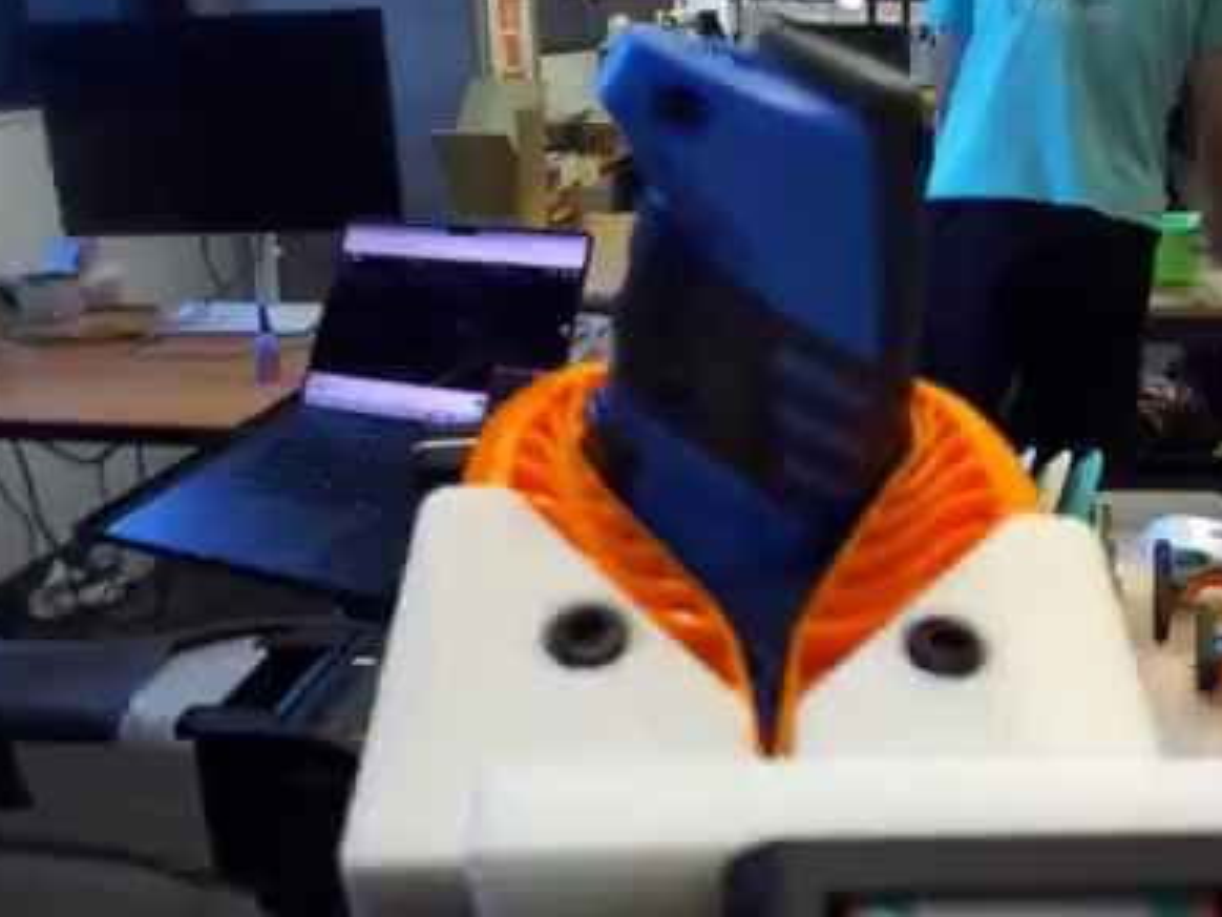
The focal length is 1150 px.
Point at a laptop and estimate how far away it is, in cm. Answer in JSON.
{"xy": [451, 313], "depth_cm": 109.3}
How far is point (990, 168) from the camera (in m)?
1.66
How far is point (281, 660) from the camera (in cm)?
38.1
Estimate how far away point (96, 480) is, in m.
2.41
